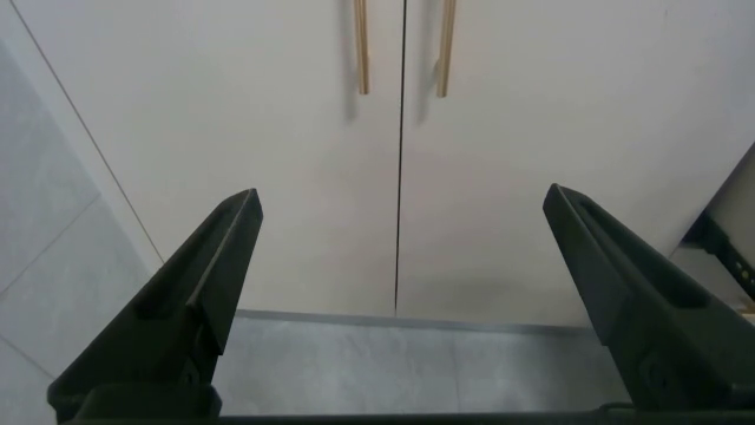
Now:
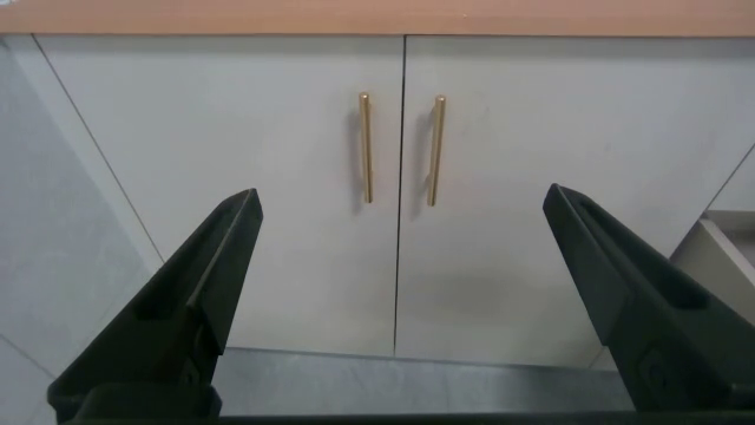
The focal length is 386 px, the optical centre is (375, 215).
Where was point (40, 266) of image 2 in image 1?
out of view
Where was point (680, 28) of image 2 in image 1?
out of view
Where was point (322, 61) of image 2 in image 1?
out of view
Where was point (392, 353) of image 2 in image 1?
[393, 313]
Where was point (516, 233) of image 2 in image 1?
[541, 144]
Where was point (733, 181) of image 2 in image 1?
out of view
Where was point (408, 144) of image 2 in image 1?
[413, 10]
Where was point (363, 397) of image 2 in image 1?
[361, 366]
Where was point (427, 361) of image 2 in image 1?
[432, 328]
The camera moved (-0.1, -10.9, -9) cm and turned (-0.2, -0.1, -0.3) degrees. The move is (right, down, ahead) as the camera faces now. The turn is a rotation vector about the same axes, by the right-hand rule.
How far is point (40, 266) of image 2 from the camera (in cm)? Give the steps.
Match in image 1: out of view, so can't triangulate
Estimated depth ≈ 44.3 cm
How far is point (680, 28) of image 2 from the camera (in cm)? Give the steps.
Match in image 1: out of view, so can't triangulate
Estimated depth ≈ 33.8 cm
